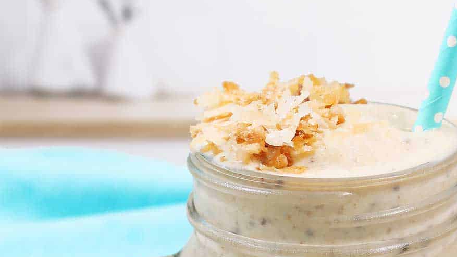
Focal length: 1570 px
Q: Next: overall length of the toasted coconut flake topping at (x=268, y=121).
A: 4.5 cm
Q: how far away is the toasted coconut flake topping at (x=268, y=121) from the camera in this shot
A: 40.3 cm
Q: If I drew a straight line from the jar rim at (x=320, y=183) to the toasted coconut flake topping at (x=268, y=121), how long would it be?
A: 2.7 cm
